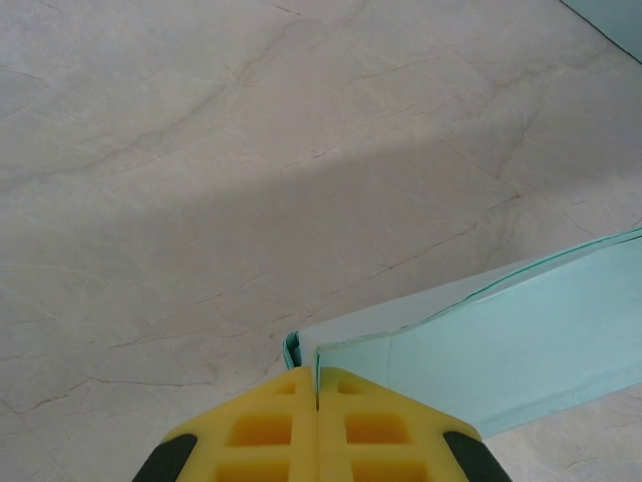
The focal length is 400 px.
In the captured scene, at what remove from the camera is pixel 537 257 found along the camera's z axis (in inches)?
9.21

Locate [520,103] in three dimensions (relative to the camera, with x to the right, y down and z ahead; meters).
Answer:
(0.139, -0.094, 0.266)

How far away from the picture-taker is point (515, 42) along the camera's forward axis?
28.1cm

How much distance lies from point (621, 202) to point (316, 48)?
0.730ft

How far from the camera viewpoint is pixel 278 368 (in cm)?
20.4

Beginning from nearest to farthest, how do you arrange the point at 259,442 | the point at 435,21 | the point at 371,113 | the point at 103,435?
the point at 259,442, the point at 103,435, the point at 371,113, the point at 435,21

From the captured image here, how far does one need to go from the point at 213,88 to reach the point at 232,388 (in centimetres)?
17.9

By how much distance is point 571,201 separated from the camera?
0.248m

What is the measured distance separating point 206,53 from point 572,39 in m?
0.263

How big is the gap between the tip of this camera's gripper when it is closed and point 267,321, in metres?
0.121

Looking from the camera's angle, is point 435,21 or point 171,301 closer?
point 171,301

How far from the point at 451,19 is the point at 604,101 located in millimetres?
121

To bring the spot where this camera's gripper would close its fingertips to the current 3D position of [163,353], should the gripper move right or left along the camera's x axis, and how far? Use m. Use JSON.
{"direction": "left", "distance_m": 0.079}

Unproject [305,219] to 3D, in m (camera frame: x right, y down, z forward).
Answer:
(-0.006, -0.013, 0.229)

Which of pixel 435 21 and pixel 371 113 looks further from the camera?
pixel 435 21

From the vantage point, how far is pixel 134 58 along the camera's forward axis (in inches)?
9.86

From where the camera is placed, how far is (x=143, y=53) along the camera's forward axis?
0.252 metres

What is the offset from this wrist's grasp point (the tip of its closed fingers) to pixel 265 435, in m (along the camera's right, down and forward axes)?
(-0.010, 0.000, -0.021)

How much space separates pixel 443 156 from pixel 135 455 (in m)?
0.237

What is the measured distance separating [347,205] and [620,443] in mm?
194

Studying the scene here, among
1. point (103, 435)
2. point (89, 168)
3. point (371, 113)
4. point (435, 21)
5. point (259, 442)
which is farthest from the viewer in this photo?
point (435, 21)

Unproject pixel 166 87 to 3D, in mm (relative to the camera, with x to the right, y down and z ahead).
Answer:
(-94, -97, 246)

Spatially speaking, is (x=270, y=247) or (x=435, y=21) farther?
(x=435, y=21)

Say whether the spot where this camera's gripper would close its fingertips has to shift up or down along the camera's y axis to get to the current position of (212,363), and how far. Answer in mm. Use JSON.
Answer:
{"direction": "down", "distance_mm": 27}

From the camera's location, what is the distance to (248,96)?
249 mm

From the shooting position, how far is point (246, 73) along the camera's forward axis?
0.254 metres

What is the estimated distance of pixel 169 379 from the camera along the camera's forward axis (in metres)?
0.198
